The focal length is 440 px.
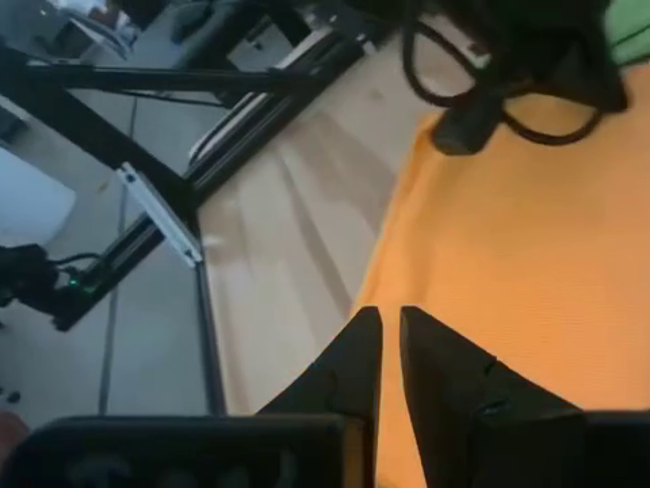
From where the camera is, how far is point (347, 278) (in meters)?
0.366

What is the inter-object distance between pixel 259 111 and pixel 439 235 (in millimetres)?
362

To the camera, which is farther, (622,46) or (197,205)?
(197,205)

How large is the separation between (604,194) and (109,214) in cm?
350.4

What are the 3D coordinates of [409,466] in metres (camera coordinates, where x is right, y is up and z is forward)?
(0.049, -0.130, 0.252)

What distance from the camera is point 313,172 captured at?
48.1 centimetres

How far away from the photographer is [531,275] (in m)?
0.266

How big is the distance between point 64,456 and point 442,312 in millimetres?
276

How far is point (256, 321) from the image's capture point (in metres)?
0.409

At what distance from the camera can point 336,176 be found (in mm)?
451

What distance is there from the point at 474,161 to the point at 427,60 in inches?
6.84

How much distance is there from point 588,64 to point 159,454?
1.050 feet

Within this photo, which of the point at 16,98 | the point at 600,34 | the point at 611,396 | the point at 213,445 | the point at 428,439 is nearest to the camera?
the point at 213,445

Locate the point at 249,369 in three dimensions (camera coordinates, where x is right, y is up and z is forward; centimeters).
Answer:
(-6.4, -10.8, 38.1)

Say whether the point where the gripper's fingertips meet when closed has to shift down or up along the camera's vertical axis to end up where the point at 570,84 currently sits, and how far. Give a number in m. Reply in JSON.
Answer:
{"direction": "up", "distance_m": 0.119}

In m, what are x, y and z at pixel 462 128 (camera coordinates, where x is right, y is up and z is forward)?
(0.082, 0.069, 0.260)

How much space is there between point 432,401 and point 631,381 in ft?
0.630

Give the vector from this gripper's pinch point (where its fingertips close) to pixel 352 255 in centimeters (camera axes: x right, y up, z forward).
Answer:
(0.8, 0.9, 26.6)

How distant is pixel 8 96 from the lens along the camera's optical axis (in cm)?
46.3

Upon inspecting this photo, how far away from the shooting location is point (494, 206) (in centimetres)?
31.1

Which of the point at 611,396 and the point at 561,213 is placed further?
the point at 561,213

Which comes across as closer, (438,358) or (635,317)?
(438,358)

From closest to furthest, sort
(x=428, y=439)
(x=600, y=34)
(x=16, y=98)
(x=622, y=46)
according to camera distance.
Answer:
(x=428, y=439), (x=600, y=34), (x=622, y=46), (x=16, y=98)

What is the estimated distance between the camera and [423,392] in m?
0.078

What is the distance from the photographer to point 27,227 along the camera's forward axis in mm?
3616

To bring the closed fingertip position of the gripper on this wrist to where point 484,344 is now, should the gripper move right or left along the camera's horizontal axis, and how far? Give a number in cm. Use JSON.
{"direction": "right", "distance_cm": 8.1}

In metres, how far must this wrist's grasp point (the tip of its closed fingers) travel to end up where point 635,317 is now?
0.183
